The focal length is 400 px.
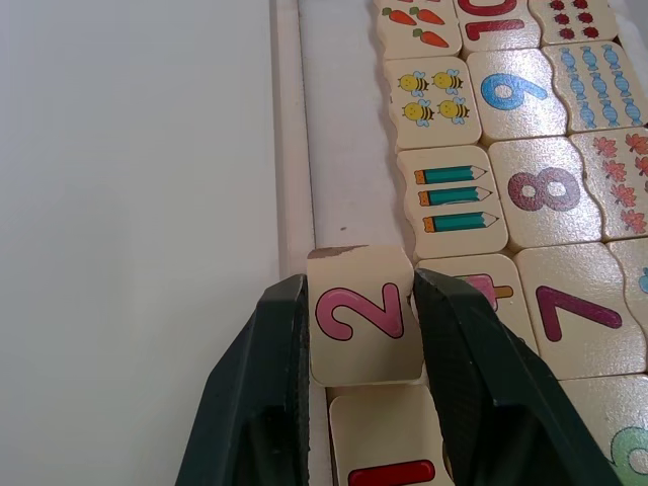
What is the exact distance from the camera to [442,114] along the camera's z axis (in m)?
0.13

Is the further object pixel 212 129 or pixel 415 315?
pixel 212 129

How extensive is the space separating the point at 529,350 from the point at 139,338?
9.6 centimetres

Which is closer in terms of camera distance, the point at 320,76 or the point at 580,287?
the point at 580,287

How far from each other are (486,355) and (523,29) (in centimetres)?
12.5

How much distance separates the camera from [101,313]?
0.11 metres

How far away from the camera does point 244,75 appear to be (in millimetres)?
139

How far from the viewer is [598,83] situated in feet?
0.42

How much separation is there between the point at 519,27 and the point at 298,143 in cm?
8.8

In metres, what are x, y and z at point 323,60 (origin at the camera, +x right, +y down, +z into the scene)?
(0.000, -0.064, 0.139)

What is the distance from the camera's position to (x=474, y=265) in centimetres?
10.9

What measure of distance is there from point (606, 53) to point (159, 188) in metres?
0.15

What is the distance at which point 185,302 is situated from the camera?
11.2 cm

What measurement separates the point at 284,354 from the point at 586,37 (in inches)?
5.86

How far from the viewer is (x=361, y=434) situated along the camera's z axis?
97mm

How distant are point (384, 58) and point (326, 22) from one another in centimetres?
2.8

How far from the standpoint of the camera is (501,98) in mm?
127

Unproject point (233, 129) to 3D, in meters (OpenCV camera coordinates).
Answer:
(-0.030, -0.037, 0.132)

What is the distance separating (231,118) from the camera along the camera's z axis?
133 mm

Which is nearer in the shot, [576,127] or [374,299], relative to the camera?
[374,299]

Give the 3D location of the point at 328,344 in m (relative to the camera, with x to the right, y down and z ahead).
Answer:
(0.001, 0.024, 0.094)
